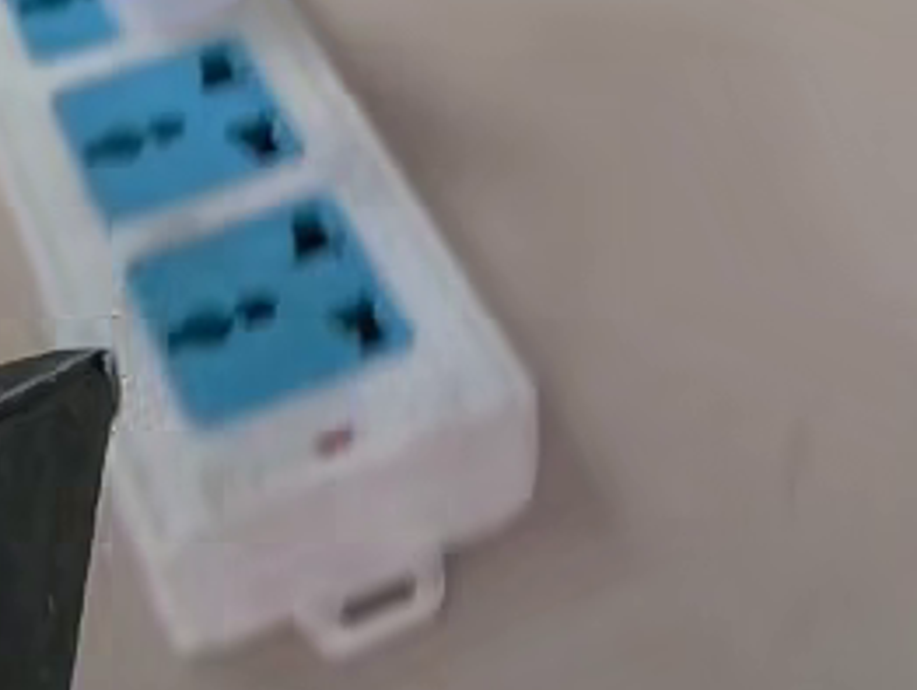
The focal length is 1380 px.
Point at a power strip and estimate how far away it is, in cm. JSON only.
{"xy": [327, 401], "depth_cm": 18.2}
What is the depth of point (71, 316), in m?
0.193
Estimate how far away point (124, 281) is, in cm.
19.5
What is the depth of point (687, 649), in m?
0.178
